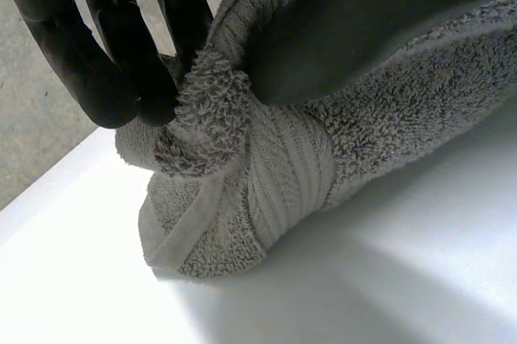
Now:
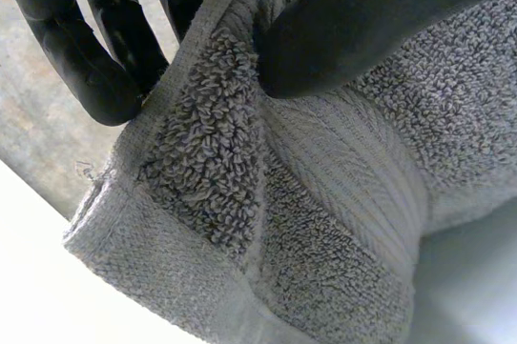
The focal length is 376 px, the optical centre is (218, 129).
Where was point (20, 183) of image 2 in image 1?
out of view
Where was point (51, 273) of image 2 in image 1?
out of view
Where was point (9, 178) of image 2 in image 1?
out of view
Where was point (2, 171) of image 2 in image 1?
out of view
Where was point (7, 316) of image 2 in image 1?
out of view
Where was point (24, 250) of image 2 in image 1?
out of view
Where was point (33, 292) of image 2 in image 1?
out of view
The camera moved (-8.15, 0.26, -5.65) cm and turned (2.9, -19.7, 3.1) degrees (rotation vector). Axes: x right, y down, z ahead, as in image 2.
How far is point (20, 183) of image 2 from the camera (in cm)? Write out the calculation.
Match in image 1: out of view, so can't triangulate
Depth: about 67.0 cm
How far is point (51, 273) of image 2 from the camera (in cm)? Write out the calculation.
Match in image 1: out of view, so can't triangulate
Depth: about 63.5 cm
